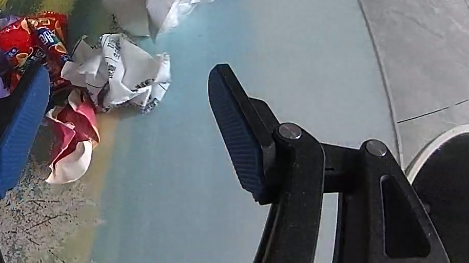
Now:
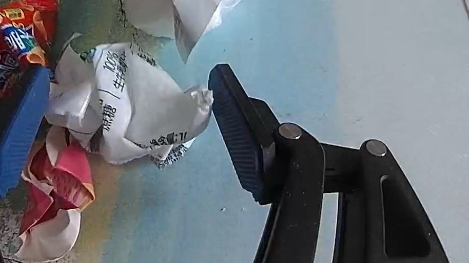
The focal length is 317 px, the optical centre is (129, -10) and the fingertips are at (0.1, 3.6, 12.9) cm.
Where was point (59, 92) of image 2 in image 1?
[78, 64]
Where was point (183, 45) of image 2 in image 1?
[153, 31]
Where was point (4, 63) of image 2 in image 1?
[35, 55]
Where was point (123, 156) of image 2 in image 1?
[120, 97]
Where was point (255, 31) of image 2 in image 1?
[203, 30]
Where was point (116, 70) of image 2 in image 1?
[114, 48]
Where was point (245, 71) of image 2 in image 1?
[197, 55]
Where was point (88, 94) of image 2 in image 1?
[98, 61]
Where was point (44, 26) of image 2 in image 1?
[61, 31]
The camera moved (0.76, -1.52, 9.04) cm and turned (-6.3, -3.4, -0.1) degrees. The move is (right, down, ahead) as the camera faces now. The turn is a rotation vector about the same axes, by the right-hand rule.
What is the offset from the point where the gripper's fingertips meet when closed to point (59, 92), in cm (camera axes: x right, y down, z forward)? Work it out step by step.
Same point in image 1: (78, 64)
Lens distortion: small
With the camera's turn undone = (78, 64) rotated by (6.3, 3.4, 0.1) degrees = (98, 28)
Shift in y = 28 - 92 = -64 px
Pixels from centre = 28 - (-10) = 38 px
Depth = (focal length * move down - pixels from centre * move ahead) / shift = (317 * (-1.52) - 38 * 9.04) / (-64) = (-481.84 - 343.52) / (-64) = -825.36 / (-64) = 12.9 cm
Right of the camera ~ -3.0 cm
Down from the camera ~ 4.4 cm
Offset = (right, down, depth) - fingertips = (-3.0, 4.4, 12.9) - (0.1, 3.6, 12.9) = (-3.1, 0.8, 0.0) cm
Between the fingers? maybe
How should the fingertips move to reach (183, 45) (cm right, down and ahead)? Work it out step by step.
Same point in image 1: (153, 31)
Lens distortion: small
With the camera's turn undone = (153, 31) rotated by (6.3, 3.4, 0.1) degrees = (172, -4)
Shift in y = -4 - 45 = -49 px
Pixels from centre = -4 - (-10) = 6 px
Depth = (focal length * move down - pixels from centre * move ahead) / shift = (317 * (-1.52) - 6 * 9.04) / (-49) = (-481.84 - 54.24) / (-49) = -536.08 / (-49) = 10.9 cm
Right of the camera = (x - centre x) * depth / focal length = (183 - 129) * 10.9 / 317 = 1.9 cm
Down from the camera = (y - centre y) * depth / focal length = (45 - (-10)) * 10.9 / 317 = 1.9 cm
Offset = (right, down, depth) - fingertips = (1.9, 1.9, 10.9) - (0.1, 3.6, 12.9) = (1.8, -1.7, -2.0) cm
Between the fingers? no
